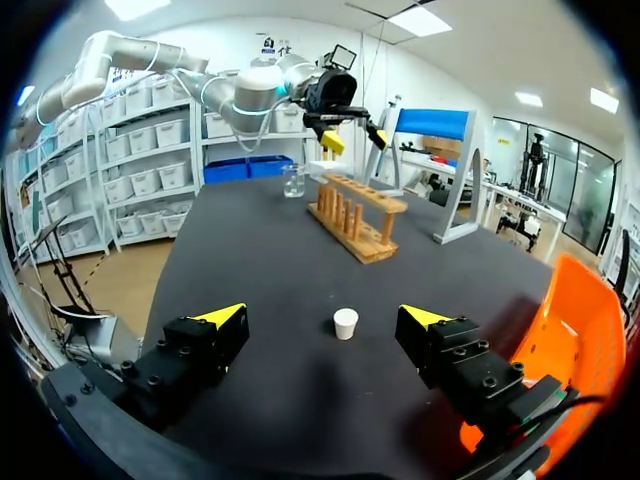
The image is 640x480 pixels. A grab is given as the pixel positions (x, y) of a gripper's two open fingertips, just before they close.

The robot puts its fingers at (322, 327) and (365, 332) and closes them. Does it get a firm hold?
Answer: Yes

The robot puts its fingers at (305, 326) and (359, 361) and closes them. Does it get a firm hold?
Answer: No

